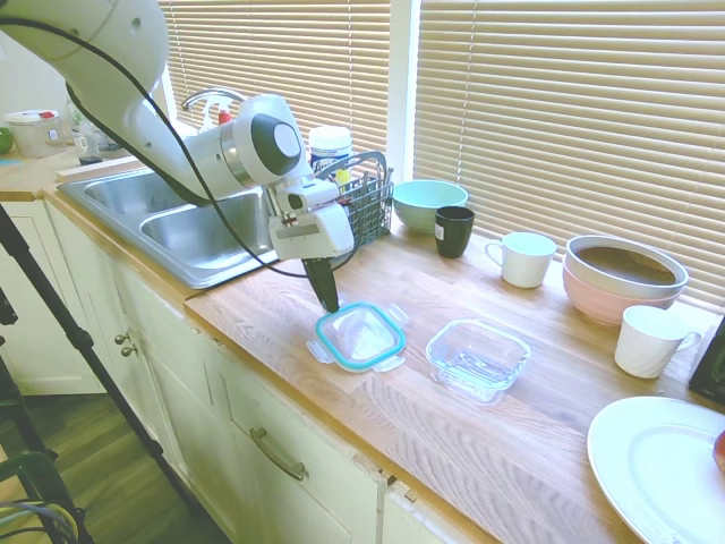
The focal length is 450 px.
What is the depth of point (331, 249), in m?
0.653
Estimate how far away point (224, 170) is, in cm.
58.3
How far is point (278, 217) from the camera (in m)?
0.743
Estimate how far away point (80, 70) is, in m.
0.382
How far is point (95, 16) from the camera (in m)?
0.363
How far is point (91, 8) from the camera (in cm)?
34.8
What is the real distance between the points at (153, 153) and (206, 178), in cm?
7.1
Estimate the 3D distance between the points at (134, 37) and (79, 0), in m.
0.044
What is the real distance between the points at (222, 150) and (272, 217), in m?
0.200
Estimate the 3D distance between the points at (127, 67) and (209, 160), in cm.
19.3
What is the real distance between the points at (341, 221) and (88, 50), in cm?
36.1
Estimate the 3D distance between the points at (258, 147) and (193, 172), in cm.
10.1
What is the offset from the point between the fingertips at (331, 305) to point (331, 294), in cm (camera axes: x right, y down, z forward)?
0.1, -2.0, -1.5
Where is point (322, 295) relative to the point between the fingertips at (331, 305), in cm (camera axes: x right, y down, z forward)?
-1.4, -1.8, -1.0
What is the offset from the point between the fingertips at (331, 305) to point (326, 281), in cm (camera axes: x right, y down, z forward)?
-0.6, -4.1, -2.5
